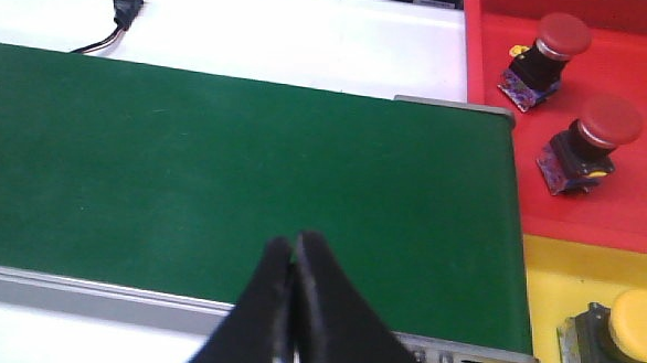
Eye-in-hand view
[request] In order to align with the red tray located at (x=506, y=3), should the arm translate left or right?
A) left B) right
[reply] B
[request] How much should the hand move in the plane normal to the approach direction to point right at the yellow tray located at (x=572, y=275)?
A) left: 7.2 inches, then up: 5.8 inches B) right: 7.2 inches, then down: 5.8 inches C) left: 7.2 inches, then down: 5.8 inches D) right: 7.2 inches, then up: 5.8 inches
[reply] B
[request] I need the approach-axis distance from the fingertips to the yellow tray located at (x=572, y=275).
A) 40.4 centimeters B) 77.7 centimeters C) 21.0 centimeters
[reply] C
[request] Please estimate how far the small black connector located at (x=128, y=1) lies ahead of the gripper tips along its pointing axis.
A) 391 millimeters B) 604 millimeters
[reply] A
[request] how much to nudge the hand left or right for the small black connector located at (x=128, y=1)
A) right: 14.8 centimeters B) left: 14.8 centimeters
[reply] B
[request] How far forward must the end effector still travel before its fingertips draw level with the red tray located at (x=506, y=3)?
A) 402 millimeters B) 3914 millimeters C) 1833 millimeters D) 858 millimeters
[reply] A
